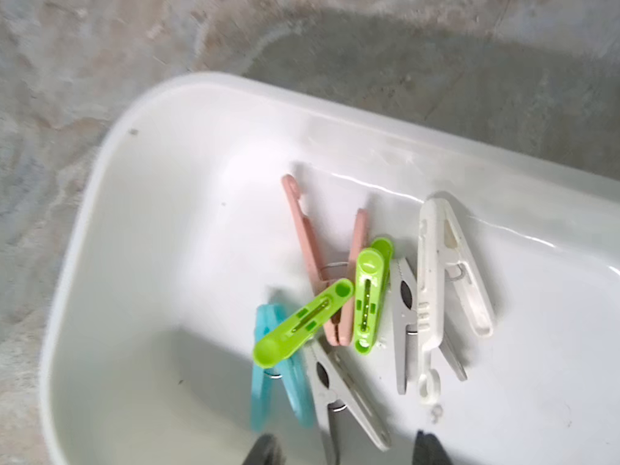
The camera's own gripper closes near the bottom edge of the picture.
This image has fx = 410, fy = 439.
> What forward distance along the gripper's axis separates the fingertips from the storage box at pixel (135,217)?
10.2cm
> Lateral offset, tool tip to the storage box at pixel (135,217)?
9.1cm left
